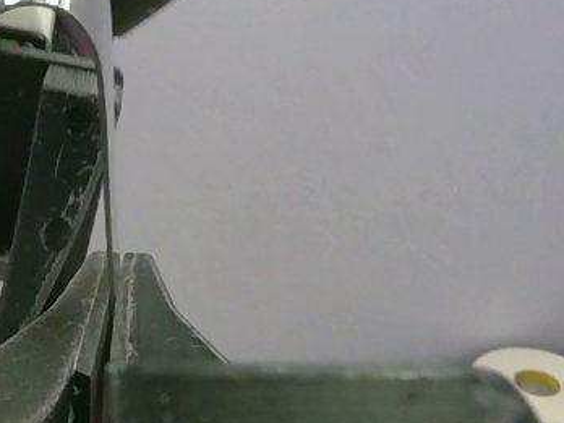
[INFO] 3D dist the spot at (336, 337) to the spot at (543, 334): 232 mm
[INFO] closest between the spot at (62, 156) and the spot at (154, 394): The spot at (154, 394)
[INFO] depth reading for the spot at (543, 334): 840 mm
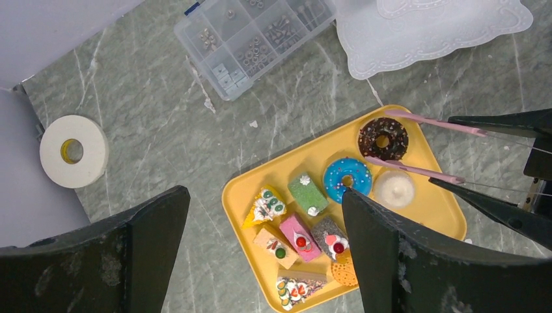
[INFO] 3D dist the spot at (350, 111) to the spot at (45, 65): 519 mm
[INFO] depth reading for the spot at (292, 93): 430 mm
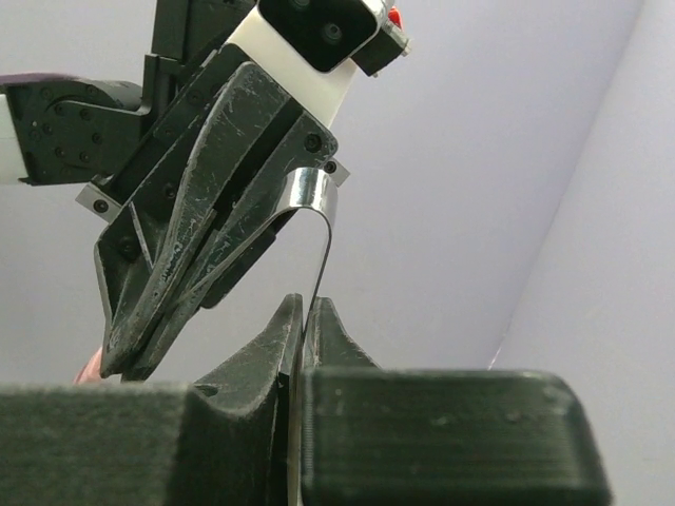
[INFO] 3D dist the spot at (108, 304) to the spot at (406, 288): 649 mm
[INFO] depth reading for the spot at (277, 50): 196 mm
